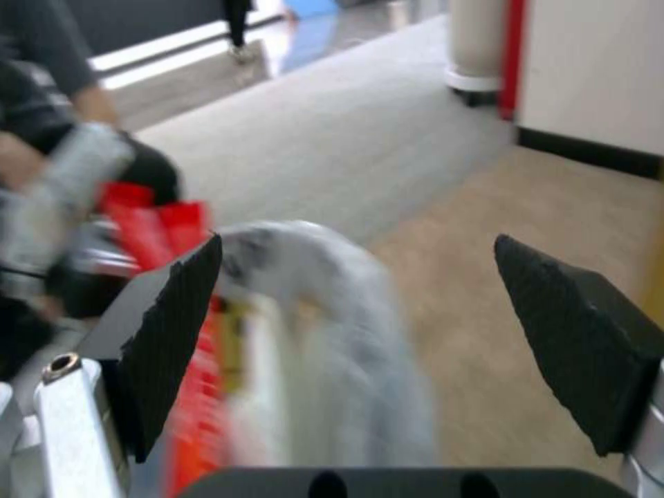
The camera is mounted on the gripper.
- From where this photo was taken, how far away is the spot at pixel (573,47)? Use a full sentence.
- In this image, the depth of the spot at pixel (573,47) is roughly 94.0 cm.
- Which is nearer in depth, the spot at pixel (570,32) or the spot at pixel (458,77)? Use a full sentence.
- In the depth comparison of the spot at pixel (570,32) and the spot at pixel (458,77), the closer one is the spot at pixel (570,32).
- The spot at pixel (496,68) and the spot at pixel (624,160): which one is nearer to the camera? Use a full sentence.
- Comparing the spot at pixel (496,68) with the spot at pixel (624,160), the nearer to the camera is the spot at pixel (624,160).
- Less than 190 cm from the camera: is that where the spot at pixel (613,66) is? Answer yes or no.
- yes
- Please tell me the depth of the spot at pixel (570,52) as seen from the camera. Use a full sentence.
- The spot at pixel (570,52) is at a depth of 94.9 cm.
